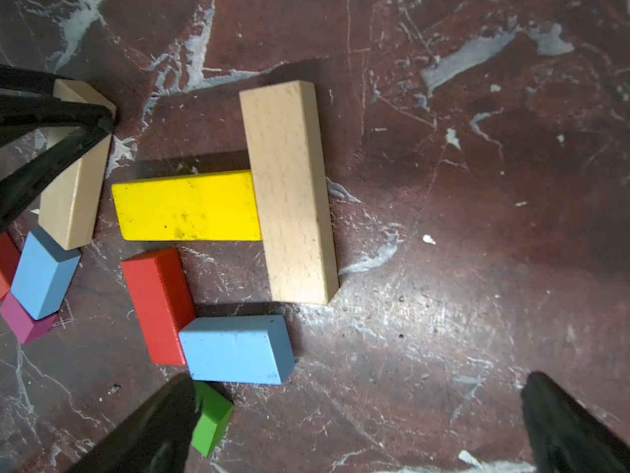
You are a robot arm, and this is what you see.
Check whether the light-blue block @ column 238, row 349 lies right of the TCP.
no
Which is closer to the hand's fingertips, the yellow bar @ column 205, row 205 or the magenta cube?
the yellow bar
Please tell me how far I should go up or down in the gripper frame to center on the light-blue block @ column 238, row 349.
Shift 5.3 cm down.
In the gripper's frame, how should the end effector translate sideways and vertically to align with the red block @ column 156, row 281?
Go 11.1 cm left and 3.1 cm down.
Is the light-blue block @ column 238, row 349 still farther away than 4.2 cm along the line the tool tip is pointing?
yes
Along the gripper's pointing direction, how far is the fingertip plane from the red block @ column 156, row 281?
8.0 cm.
